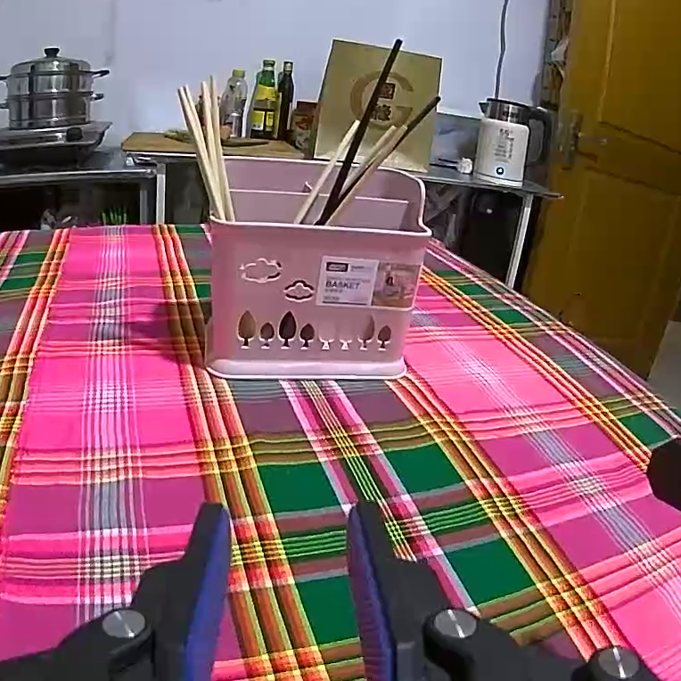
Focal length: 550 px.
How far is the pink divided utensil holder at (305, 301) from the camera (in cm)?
36.7
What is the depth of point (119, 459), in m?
0.292
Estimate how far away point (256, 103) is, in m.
1.530
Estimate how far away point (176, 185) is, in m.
1.491
